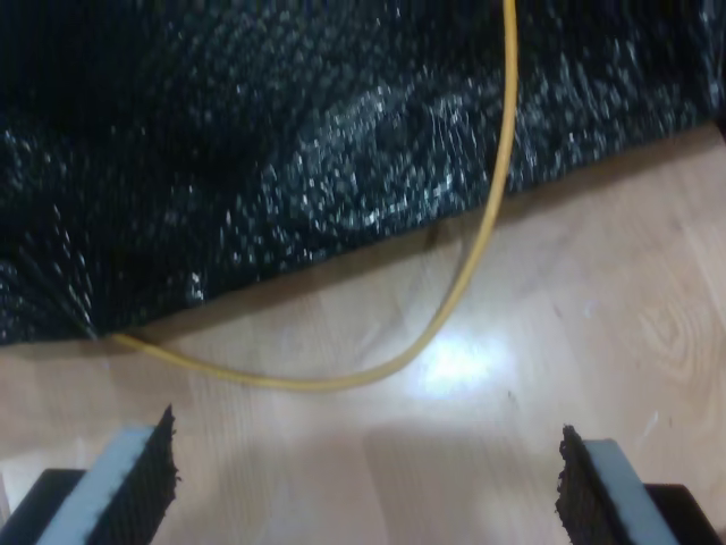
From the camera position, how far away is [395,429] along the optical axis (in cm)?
32.4

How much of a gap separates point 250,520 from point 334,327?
9.6cm

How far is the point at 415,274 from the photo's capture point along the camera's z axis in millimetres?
334

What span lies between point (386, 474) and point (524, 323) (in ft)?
0.315

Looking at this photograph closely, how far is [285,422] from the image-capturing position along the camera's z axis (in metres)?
0.326

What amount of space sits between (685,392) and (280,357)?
189mm

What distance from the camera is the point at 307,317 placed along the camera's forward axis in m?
0.333

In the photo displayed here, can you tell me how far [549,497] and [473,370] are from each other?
0.066m

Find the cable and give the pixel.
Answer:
[475, 249]

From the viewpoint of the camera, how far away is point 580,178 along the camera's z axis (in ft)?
1.114

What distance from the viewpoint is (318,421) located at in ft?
1.069

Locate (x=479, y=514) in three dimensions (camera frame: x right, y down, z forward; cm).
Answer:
(4.9, 11.1, 31.6)

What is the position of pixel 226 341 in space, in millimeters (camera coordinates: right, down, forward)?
(-70, 34, 333)

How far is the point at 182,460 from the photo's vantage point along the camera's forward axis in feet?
1.065

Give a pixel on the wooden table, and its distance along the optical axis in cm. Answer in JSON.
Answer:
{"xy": [589, 341], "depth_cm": 32.6}

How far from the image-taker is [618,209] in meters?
0.335
